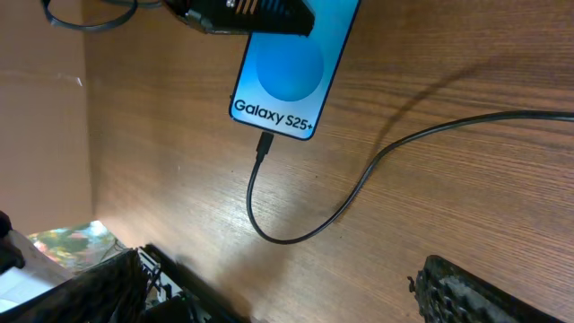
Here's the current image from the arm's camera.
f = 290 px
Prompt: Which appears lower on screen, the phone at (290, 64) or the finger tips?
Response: the finger tips

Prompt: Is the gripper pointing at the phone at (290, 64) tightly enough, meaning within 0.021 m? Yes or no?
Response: no

